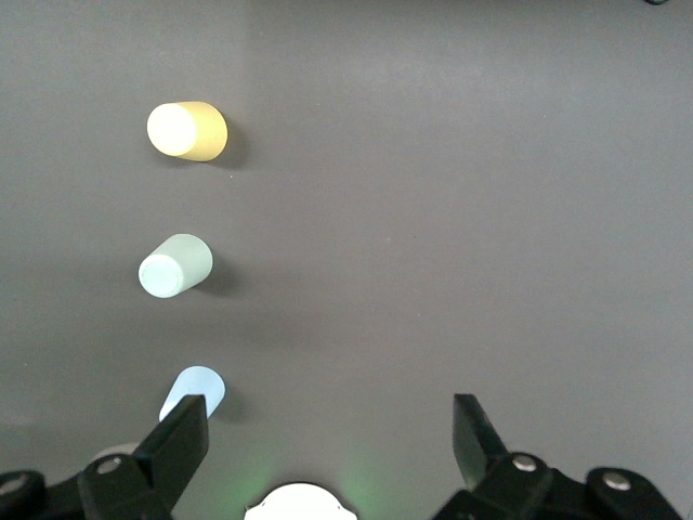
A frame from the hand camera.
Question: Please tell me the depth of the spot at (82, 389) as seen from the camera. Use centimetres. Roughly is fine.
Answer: 65cm

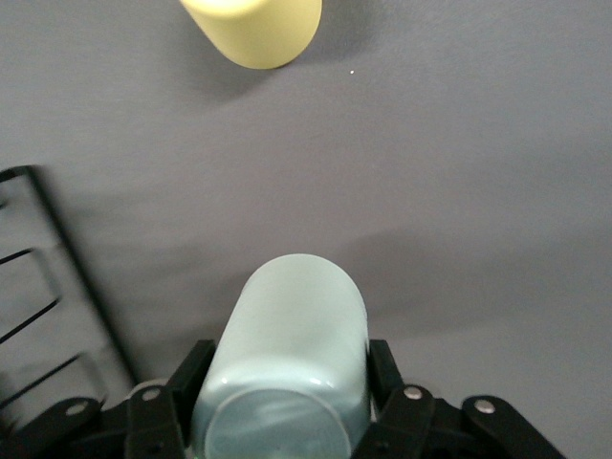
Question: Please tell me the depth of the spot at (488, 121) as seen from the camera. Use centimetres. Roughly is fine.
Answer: 24cm

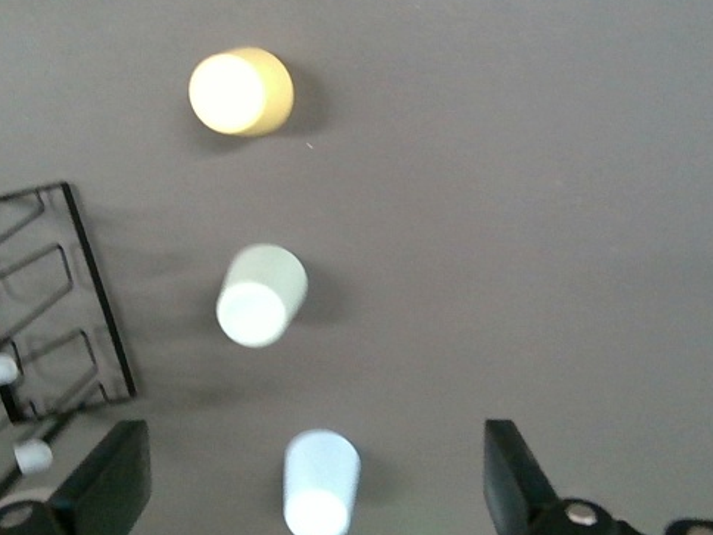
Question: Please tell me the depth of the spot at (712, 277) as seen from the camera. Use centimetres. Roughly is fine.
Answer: 55cm

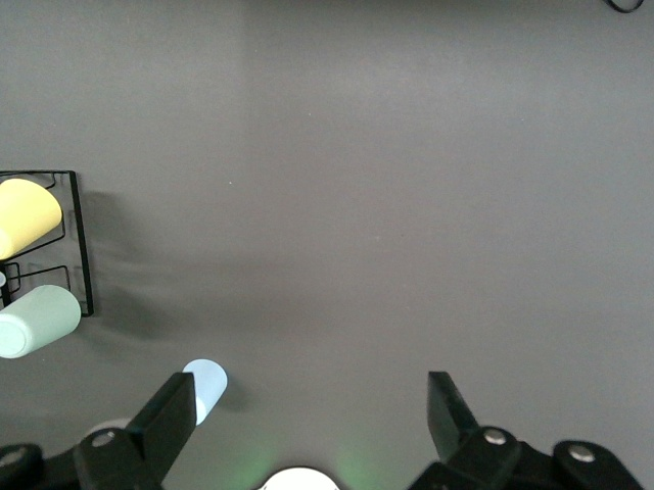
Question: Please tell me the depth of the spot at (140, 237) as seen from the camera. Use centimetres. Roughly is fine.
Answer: 60cm

